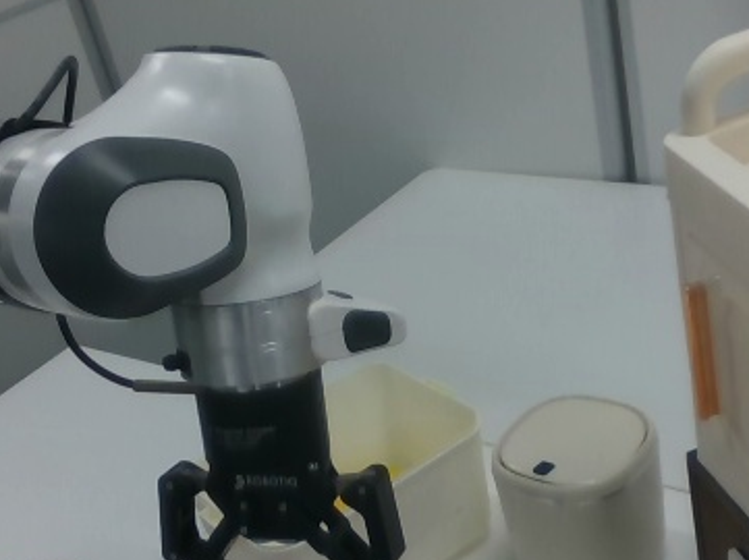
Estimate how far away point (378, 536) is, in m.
0.731
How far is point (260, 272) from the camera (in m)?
0.676
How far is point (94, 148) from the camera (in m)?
0.600
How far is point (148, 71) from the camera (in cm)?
64.6
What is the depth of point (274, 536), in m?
0.755
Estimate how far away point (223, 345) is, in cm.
68.4
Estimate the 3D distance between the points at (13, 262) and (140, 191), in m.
0.076
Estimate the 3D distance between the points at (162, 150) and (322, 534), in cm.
24.5
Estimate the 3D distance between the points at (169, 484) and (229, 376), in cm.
10.7
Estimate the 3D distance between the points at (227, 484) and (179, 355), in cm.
9.1
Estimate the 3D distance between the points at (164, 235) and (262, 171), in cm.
7.5
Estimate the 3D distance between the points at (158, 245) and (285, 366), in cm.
11.3
